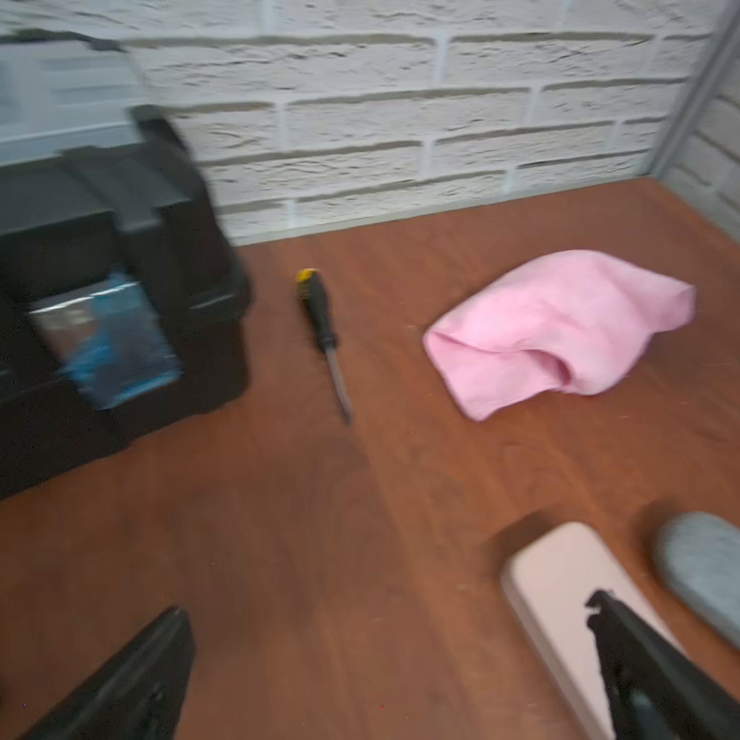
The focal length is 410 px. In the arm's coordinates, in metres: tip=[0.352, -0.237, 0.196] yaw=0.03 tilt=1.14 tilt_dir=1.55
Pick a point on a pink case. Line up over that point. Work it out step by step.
Pink case: pixel (550, 595)
Where the gripper would land: (365, 679)
Error right in the image ~ 0.111 m
Error up in the image ~ 0.039 m
Image right, in the arm's axes = (cos(yaw), sin(yaw)) = (cos(0.03), sin(0.03)) = (1.000, 0.030)
Image up, in the arm's axes = (-sin(yaw), cos(yaw)) = (-0.030, 1.000)
Move = error right * image right + error up * image up = 0.111 * (1.000, 0.030) + 0.039 * (-0.030, 1.000) = (0.110, 0.042) m
Target = tip + move = (0.352, -0.237) + (0.110, 0.042) = (0.462, -0.195) m
Distance to move = sqrt(0.110**2 + 0.042**2) = 0.118 m
Lined up before moving (within 0.02 m)? 0.118 >= 0.02, so no
